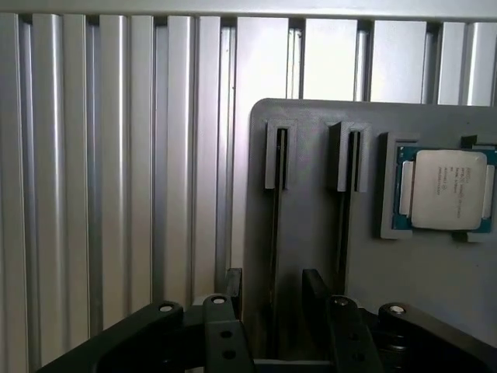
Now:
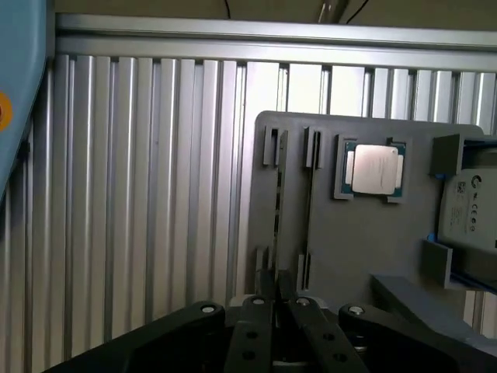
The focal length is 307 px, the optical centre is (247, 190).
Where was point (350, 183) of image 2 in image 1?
[408, 212]
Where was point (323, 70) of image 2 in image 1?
[359, 28]
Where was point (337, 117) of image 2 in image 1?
[383, 106]
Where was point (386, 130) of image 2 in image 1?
[465, 124]
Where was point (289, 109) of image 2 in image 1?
[305, 93]
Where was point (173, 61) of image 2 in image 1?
[119, 18]
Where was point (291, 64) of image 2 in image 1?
[309, 19]
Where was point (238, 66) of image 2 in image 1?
[222, 25]
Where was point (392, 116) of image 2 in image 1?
[470, 102]
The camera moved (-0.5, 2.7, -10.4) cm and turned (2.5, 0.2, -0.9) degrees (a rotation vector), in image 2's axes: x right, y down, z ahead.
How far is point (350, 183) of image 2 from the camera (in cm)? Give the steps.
In image 1: (408, 212)
Lens distortion: small
Corrected for the turn = (408, 212) rotated by (-2.5, -0.2, 0.9) degrees = (407, 228)
Disparity in x = 407 − 350 = 57 px
Pixels from centre = 407 − 247 = 160 px
Depth = (focal length × move right − pixels from centre × move ahead) / disparity = (307 × (-0.5) − 160 × (-10.4)) / 57 = (-153.5 − (-1664)) / 57 = 1510.5 / 57 = 26.5 cm
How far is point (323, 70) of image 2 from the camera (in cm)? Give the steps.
In image 1: (359, 28)
Lens distortion: small
Corrected for the turn = (359, 28) rotated by (-2.5, -0.2, 0.9) degrees = (358, 47)
Disparity in x = 358 − 323 = 35 px
Pixels from centre = 358 − 247 = 111 px
Depth = (focal length × move right − pixels from centre × move ahead) / disparity = (307 × (-0.5) − 111 × (-10.4)) / 35 = (-153.5 − (-1154.4)) / 35 = 1000.9 / 35 = 28.6 cm
